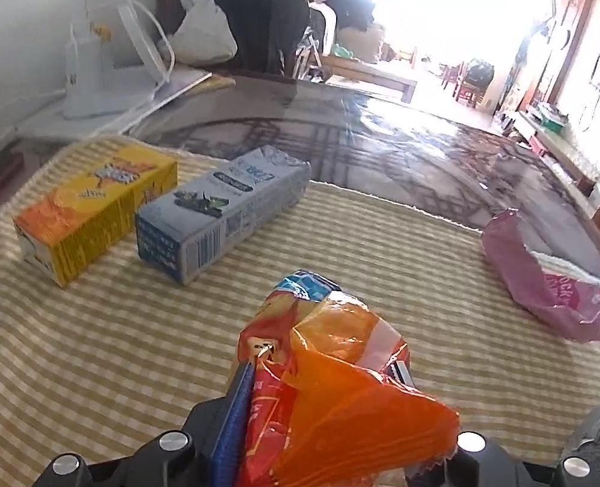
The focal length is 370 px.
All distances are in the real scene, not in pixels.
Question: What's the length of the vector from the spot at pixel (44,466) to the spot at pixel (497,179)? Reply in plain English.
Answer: Around 59.3 cm, point to point.

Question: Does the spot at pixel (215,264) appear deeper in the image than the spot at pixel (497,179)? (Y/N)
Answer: N

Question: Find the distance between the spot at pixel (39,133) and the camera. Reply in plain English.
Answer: It's roughly 37.8 cm from the lens.

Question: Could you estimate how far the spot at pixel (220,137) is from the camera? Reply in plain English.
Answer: Looks like 42.2 cm.

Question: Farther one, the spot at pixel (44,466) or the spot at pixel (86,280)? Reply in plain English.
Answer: The spot at pixel (86,280) lies farther out.

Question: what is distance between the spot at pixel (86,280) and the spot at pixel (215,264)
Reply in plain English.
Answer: About 9.3 cm, straight-line.

